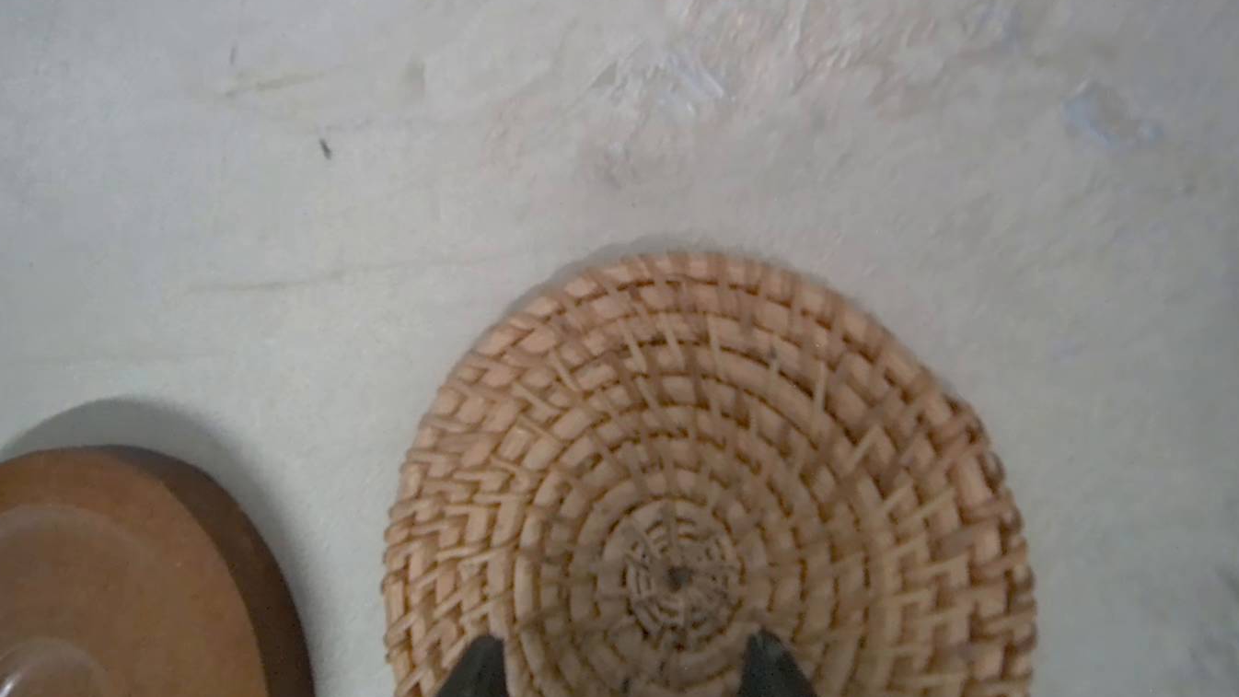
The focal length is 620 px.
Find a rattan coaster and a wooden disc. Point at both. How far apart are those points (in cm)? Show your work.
Rattan coaster: at (704, 490), depth ~ 10.4 cm
Wooden disc: at (64, 668), depth ~ 12.6 cm
Difference in the image plane ~ 13.2 cm
Depth difference = 12.6 - 10.4 = 2.2 cm
Distance = sqrt(difference in the image plane**2 + depth difference**2) = sqrt(13.2**2 + 2.2**2) = 13.4 cm
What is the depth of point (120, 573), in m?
0.121
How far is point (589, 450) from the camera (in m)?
0.109
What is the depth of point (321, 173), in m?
0.136
